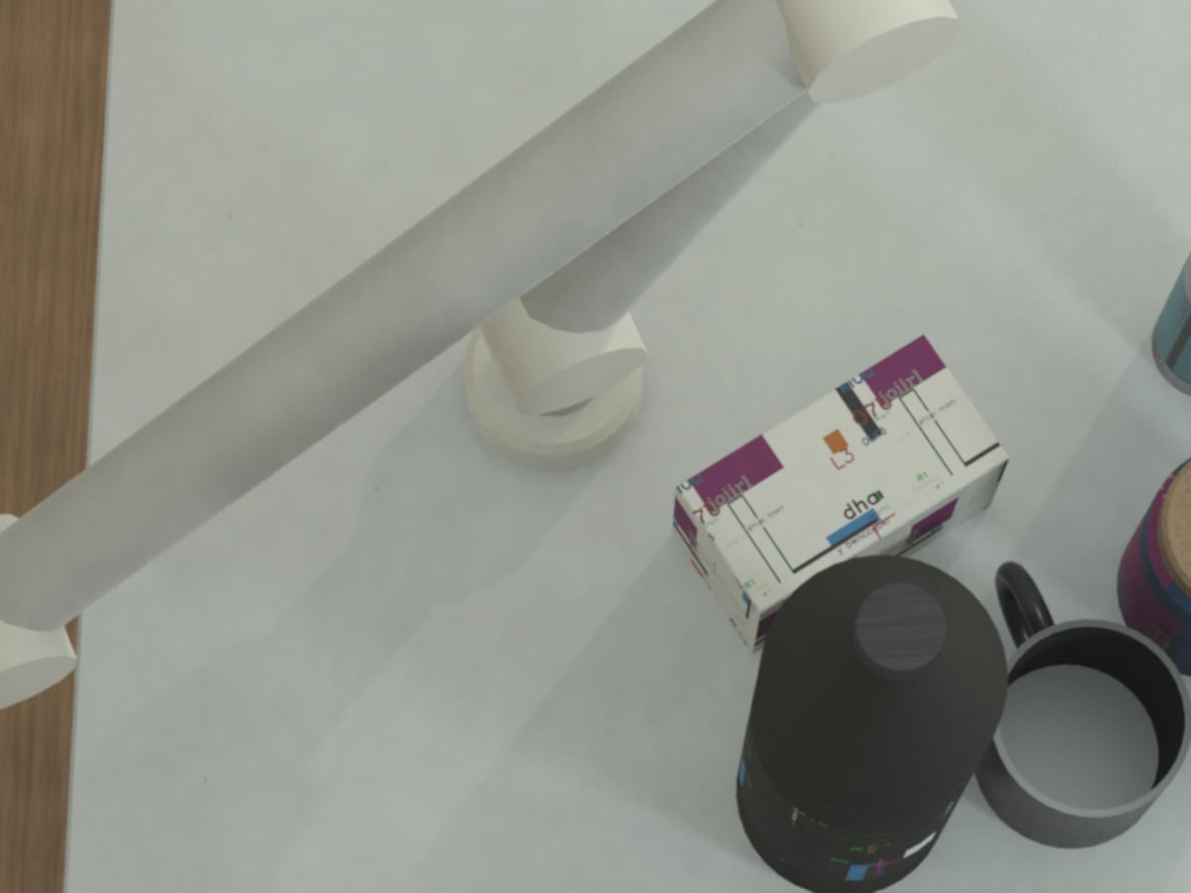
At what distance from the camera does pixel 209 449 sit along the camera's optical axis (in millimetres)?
1383

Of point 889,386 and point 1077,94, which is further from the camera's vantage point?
point 1077,94

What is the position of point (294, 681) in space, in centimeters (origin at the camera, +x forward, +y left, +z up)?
(155.6, 12.6, -9.8)

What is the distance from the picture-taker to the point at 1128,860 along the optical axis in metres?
1.536

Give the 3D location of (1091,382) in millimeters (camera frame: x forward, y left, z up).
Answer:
(1590, -212, 27)

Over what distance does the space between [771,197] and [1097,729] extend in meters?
0.269

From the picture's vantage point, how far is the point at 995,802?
152.5 cm

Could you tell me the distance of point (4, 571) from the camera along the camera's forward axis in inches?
56.34

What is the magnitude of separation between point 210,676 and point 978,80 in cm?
42.2

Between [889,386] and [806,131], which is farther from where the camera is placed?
[806,131]

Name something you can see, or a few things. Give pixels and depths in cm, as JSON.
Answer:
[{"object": "mug", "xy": [1080, 724], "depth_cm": 154.7}, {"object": "bottle", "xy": [866, 721], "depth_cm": 127.9}]

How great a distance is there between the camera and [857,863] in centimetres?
144.8

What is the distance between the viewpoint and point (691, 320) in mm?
1598

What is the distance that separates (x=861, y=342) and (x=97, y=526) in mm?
363

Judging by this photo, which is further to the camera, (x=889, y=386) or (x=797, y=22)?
(x=889, y=386)

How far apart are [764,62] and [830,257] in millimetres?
345

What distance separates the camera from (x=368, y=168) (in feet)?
5.302

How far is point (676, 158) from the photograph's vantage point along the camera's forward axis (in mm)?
1293
